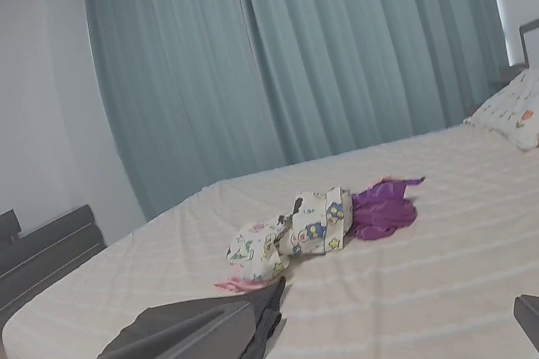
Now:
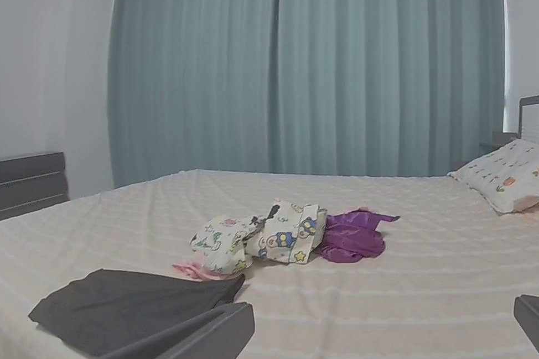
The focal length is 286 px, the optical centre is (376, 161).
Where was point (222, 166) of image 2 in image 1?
[241, 170]
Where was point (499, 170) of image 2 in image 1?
[515, 105]
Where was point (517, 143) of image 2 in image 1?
[527, 73]
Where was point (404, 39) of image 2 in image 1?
out of view
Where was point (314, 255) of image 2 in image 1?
[348, 238]
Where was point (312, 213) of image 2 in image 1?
[336, 197]
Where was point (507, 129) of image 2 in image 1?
[513, 61]
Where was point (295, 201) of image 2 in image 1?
[318, 188]
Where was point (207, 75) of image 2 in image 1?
[202, 87]
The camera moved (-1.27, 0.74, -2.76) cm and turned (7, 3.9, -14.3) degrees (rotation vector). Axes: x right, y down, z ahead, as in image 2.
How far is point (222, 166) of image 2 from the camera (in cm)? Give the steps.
Same point in image 1: (241, 170)
Lens distortion: too large to triangulate
Depth ≈ 196.4 cm
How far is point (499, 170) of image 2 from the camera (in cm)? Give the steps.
Same point in image 1: (515, 105)
Lens distortion: too large to triangulate
Depth ≈ 114.9 cm
